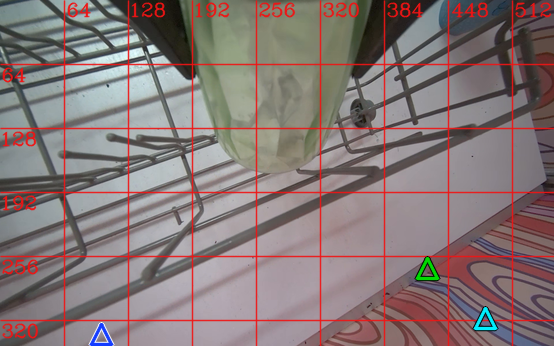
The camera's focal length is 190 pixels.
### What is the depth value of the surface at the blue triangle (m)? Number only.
0.220

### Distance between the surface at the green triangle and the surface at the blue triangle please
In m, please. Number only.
0.471

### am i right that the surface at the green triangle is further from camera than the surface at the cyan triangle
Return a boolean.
true

